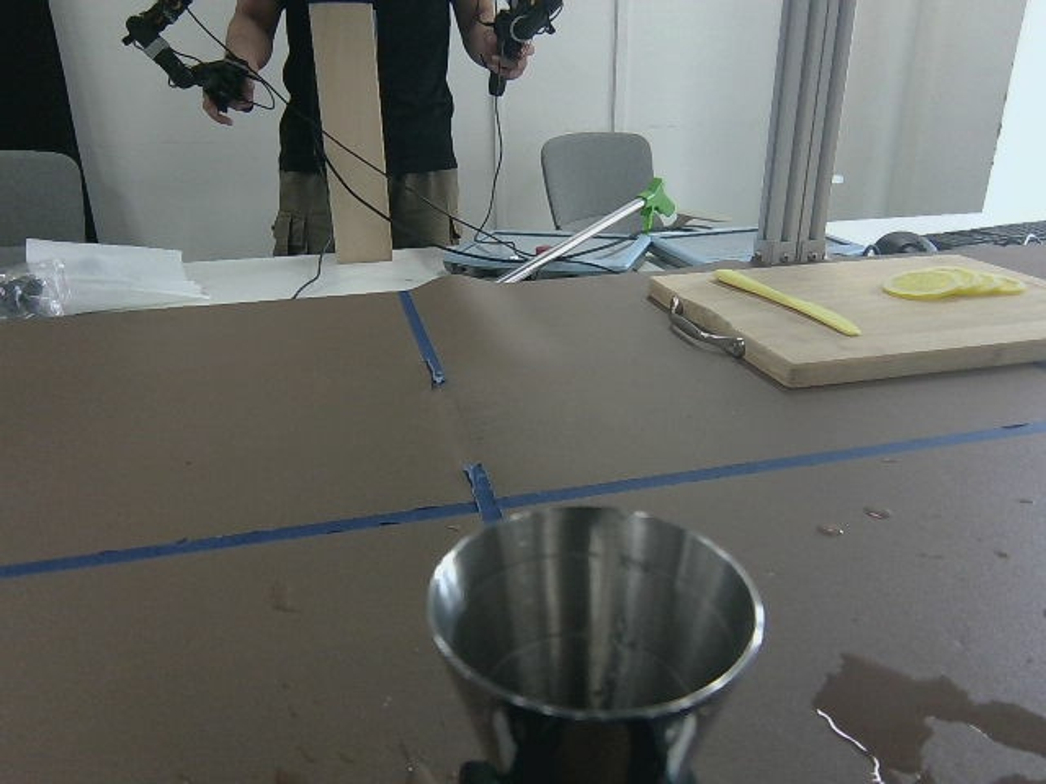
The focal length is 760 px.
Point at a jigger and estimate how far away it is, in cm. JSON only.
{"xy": [597, 629], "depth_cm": 19.1}
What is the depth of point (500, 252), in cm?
120.2
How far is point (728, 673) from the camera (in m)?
0.157
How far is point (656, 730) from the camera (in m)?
0.147
